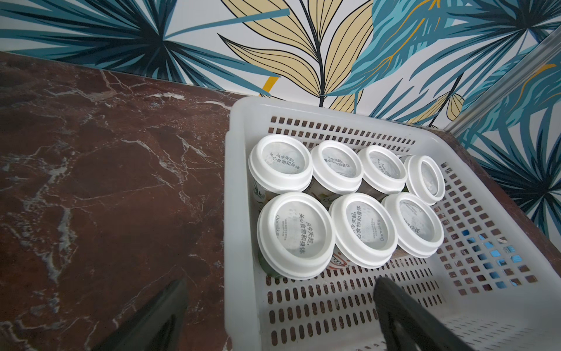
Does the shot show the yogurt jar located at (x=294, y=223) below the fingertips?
No.

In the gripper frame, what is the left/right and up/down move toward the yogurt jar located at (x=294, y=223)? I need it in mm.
The alignment correction needed for the yogurt jar located at (x=294, y=223) in the gripper frame is 14 millimetres right and 33 millimetres down.

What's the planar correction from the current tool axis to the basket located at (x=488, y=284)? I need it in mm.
The in-plane displacement from the gripper axis to the basket located at (x=488, y=284) amounts to 270 millimetres right and 146 millimetres down.

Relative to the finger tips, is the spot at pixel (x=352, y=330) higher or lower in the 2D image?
The spot at pixel (x=352, y=330) is lower in the 2D image.

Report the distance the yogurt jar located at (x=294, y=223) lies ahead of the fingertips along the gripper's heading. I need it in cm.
Ignoring sideways offset, the yogurt jar located at (x=294, y=223) is ahead of the fingertips along the gripper's pointing direction by 8.2 centimetres.

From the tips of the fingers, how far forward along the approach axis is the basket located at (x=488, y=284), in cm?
The along-axis distance from the fingertips to the basket located at (x=488, y=284) works out to 10.4 centimetres.

